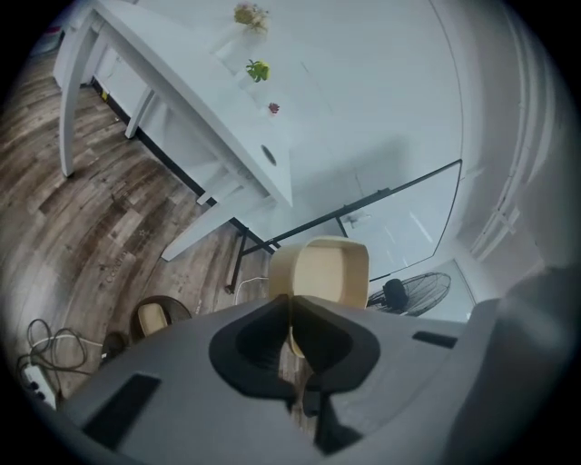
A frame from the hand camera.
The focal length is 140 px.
<question>Could you tell me how far apart the surface at column 289, row 230 and the surface at column 206, row 202 really are? (in mm)</question>
<answer>757</answer>
<question>Judge whether the surface at column 235, row 270 lies more than 2100 millimetres away from the camera. Answer yes or no.</question>
<answer>No</answer>
<question>Tell me the distance from the viewpoint to the surface at column 206, row 202. (in mm)</question>
<answer>996</answer>
<question>Order the surface at column 211, row 132 and the surface at column 233, row 293 by distance to the camera: which is closest?</question>
<answer>surface at column 211, row 132</answer>
<question>what is distance of the surface at column 289, row 230 to the camera
(in mm)</question>
<answer>1261</answer>
<question>is the surface at column 313, row 232 more distant from the lens than the surface at column 187, row 279
Answer yes or no.</question>
<answer>Yes</answer>
